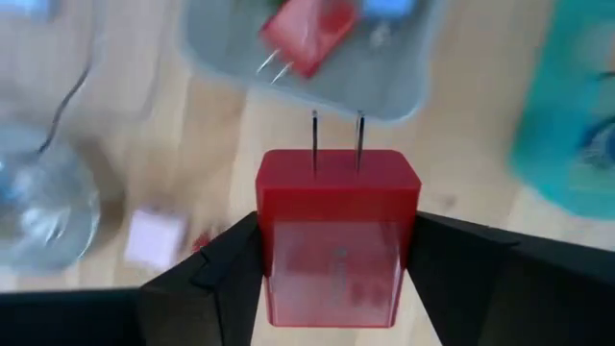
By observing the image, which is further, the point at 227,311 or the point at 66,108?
the point at 66,108

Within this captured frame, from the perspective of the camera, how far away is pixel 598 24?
227 mm

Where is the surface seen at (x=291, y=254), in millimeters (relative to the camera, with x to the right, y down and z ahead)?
(-4, 24, 91)

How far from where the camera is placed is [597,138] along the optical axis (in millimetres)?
227

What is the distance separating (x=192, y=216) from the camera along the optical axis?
10.85 inches

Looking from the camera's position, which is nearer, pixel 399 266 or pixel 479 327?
pixel 479 327

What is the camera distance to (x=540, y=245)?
6.0cm

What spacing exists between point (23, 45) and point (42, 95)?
4.0 centimetres

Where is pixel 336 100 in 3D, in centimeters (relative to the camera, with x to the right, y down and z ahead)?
(2.4, -5.7, 24.6)

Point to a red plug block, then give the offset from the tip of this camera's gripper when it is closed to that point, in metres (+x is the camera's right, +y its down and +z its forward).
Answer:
[336,231], offset (-0.002, -0.002, -0.021)

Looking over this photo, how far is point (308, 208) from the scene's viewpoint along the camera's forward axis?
0.085 meters

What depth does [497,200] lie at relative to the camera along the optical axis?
0.259 m

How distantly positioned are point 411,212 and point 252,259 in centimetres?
4.5

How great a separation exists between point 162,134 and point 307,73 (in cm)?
13.2

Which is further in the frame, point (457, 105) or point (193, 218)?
point (193, 218)

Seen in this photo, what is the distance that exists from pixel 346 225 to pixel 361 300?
0.094 feet

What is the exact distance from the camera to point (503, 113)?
0.244 m

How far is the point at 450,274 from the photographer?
75 millimetres
